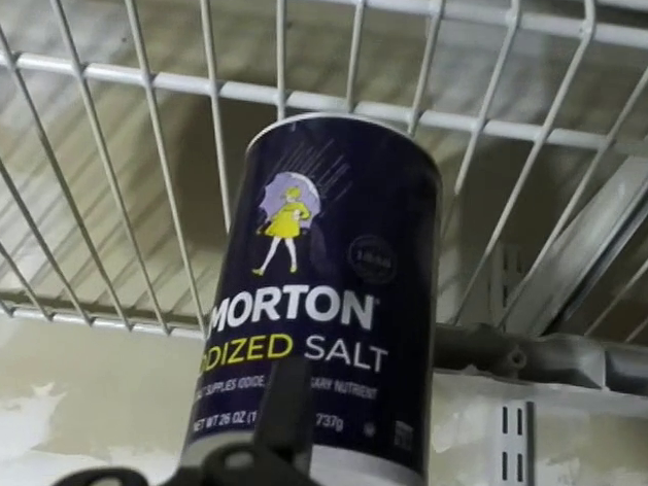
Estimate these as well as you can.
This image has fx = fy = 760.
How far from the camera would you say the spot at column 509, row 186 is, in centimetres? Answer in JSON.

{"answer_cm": 32}

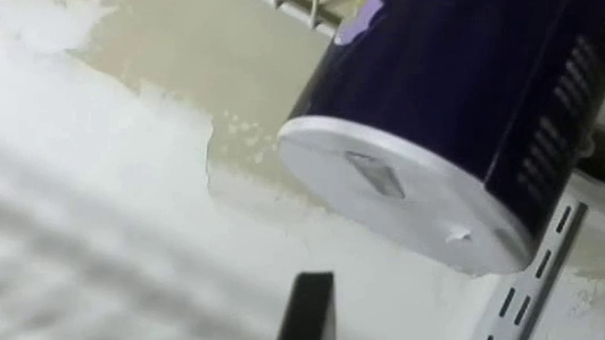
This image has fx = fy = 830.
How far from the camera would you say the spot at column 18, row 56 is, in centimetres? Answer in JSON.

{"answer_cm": 52}

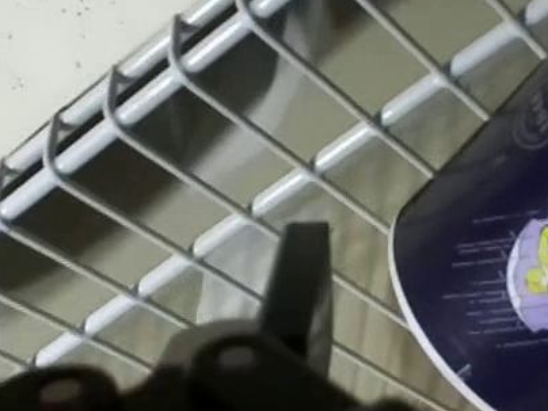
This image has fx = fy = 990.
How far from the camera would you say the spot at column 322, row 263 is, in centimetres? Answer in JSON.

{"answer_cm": 14}

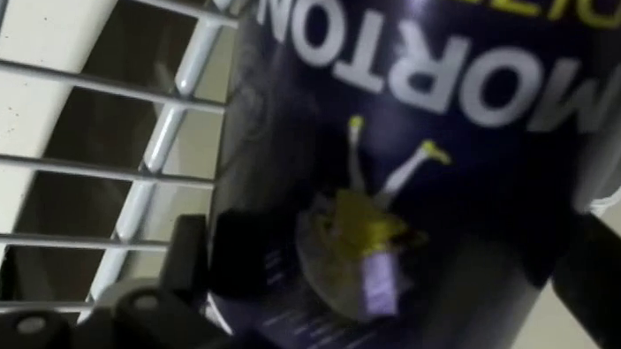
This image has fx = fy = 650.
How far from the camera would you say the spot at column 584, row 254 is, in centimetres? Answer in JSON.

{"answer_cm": 15}

